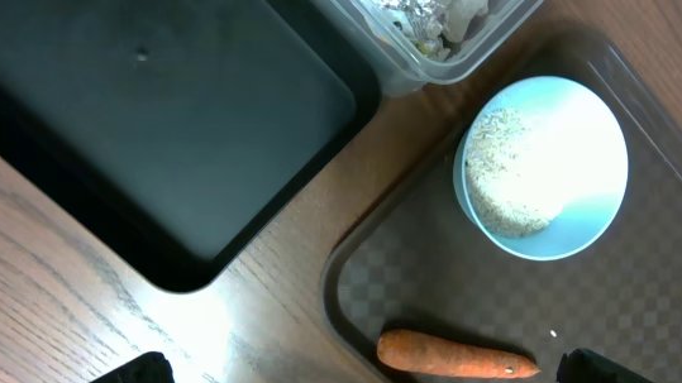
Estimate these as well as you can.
I need the carrot at the black tray seen at (643, 298). Do I move it left or right in the picture?
right

Judging by the camera view, is the small light blue bowl seen at (572, 115) within 340 mm of the gripper's fingertips, straight-line? Reply YES or NO.
YES

can you tell me if the small light blue bowl seen at (572, 115) is down or up from the black tray seen at (643, 298) in the picture?
up

